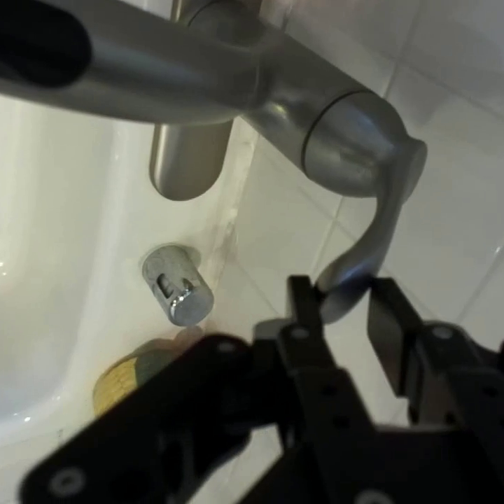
Exceeds 7 centimetres in width: the chrome cap at (x=178, y=286)?
Answer:
No.
Let me know the depth of the faucet handle at (x=386, y=217).
Answer:
19 centimetres.
How long is the chrome cap at (x=178, y=286)?
Answer:
8 centimetres.
